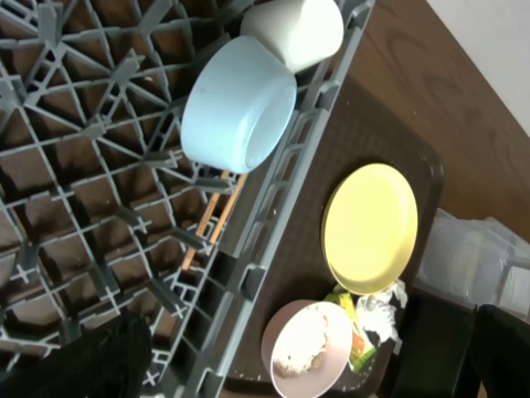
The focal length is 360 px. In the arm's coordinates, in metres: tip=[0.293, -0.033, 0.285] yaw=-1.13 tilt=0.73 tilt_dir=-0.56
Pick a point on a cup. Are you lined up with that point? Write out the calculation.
Cup: pixel (295, 25)
Spot straight below the gripper: (130, 223)
Offset right in the image ≈ 0.133 m
Offset up in the image ≈ 0.167 m
Image right, in the arm's axes = (cos(yaw), sin(yaw)) = (cos(-1.13), sin(-1.13)) = (0.427, -0.904)
Image up, in the arm's axes = (-sin(yaw), cos(yaw)) = (0.904, 0.427)
Move = offset right * image right + offset up * image up = 0.133 * (0.427, -0.904) + 0.167 * (0.904, 0.427) = (0.208, -0.049) m
Target = tip + move = (0.293, -0.033) + (0.208, -0.049) = (0.501, -0.082) m
Length of the move = sqrt(0.208^2 + (-0.049)^2) = 0.214 m
Lined up (within 0.02 m)? 0.214 >= 0.02, so no
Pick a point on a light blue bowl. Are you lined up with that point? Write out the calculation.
Light blue bowl: pixel (239, 110)
Spot straight below the gripper: (130, 223)
Offset right in the image ≈ 0.067 m
Offset up in the image ≈ 0.084 m
Image right, in the arm's axes = (cos(yaw), sin(yaw)) = (cos(-1.13), sin(-1.13)) = (0.427, -0.904)
Image up, in the arm's axes = (-sin(yaw), cos(yaw)) = (0.904, 0.427)
Move = offset right * image right + offset up * image up = 0.067 * (0.427, -0.904) + 0.084 * (0.904, 0.427) = (0.105, -0.025) m
Target = tip + move = (0.293, -0.033) + (0.105, -0.025) = (0.398, -0.058) m
Length of the move = sqrt(0.105^2 + (-0.025)^2) = 0.108 m
Lined up (within 0.02 m)? 0.108 >= 0.02, so no
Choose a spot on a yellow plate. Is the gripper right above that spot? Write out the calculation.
Yellow plate: pixel (368, 233)
Spot straight below the gripper: (130, 223)
Offset right in the image ≈ 0.325 m
Offset up in the image ≈ -0.049 m
Image right, in the arm's axes = (cos(yaw), sin(yaw)) = (cos(-1.13), sin(-1.13)) = (0.427, -0.904)
Image up, in the arm's axes = (-sin(yaw), cos(yaw)) = (0.904, 0.427)
Move = offset right * image right + offset up * image up = 0.325 * (0.427, -0.904) + (-0.049) * (0.904, 0.427) = (0.094, -0.315) m
Target = tip + move = (0.293, -0.033) + (0.094, -0.315) = (0.387, -0.348) m
Length of the move = sqrt(0.094^2 + (-0.315)^2) = 0.329 m
Lined up (within 0.02 m)? 0.329 >= 0.02, so no
